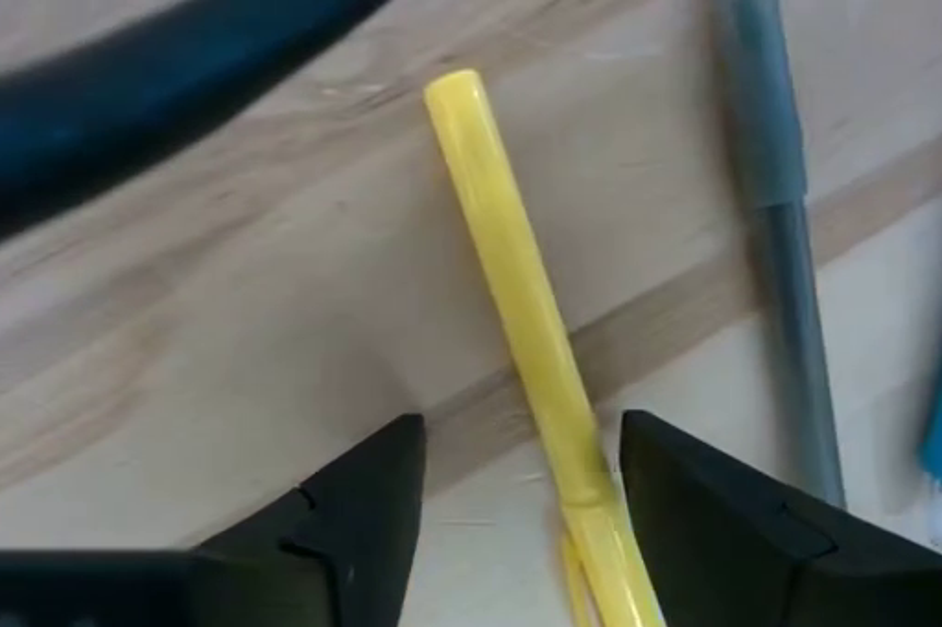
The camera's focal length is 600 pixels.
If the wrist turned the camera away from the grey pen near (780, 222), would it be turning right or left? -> Left.
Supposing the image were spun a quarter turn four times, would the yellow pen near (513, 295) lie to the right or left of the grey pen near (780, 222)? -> Left.
